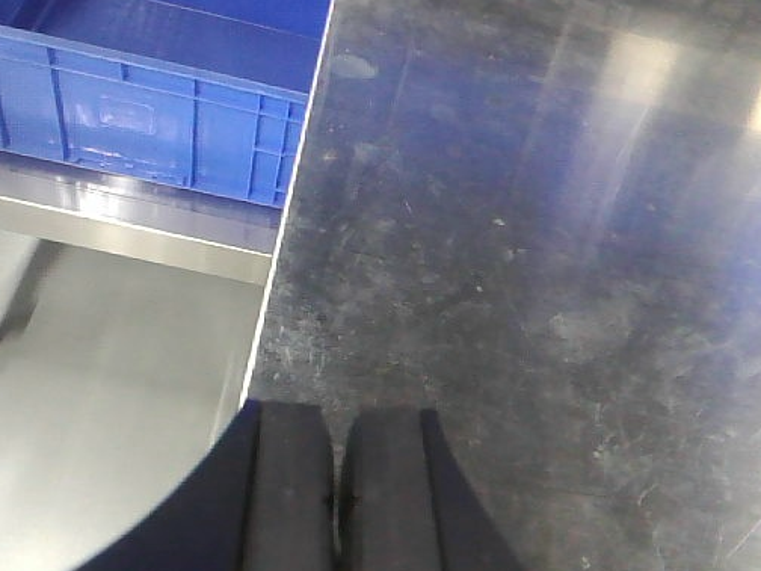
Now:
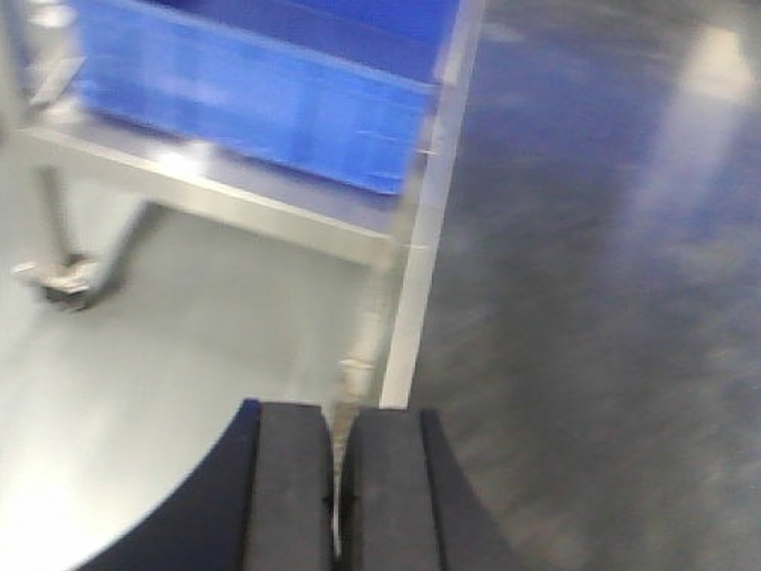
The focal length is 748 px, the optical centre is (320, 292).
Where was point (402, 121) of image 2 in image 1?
[297, 136]
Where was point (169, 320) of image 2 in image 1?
[81, 353]
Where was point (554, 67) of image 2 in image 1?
[425, 102]
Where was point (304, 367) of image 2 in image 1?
[229, 389]
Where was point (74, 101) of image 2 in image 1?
out of view
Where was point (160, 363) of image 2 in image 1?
[74, 400]
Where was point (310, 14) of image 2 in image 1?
[198, 17]
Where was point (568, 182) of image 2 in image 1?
[442, 245]
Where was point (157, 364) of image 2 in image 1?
[71, 402]
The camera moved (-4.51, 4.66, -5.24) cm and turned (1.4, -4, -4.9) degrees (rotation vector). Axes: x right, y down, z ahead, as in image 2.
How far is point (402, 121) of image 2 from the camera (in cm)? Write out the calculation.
Same point in image 1: (297, 136)
Lens distortion: small
With the camera's turn undone = (297, 136) rotated by (-1.4, 4, 4.9) degrees = (362, 156)
Parallax in x = 362 - 402 = -40 px
Pixels from centre = 362 - 320 = 42 px
Depth = (focal length · move right - pixels from centre · move ahead) / parallax = (748 · (-4.51) - 42 · (-5.24)) / (-40) = (-3373.48 - (-220.08)) / (-40) = -3153.4 / (-40) = 78.8 cm
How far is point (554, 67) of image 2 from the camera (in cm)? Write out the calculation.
Same point in image 1: (425, 102)
Lens distortion: small
With the camera's turn undone = (425, 102) rotated by (-1.4, 4, 4.9) degrees = (493, 131)
Parallax in y = 131 - 67 = 64 px
Pixels from centre = 131 - 292 = -161 px
Depth = (focal length · move down - pixels from centre · move ahead) / parallax = (748 · 4.66 - (-161) · (-5.24)) / 64 = (3485.68 - 843.64) / 64 = 2642.04 / 64 = 41.3 cm
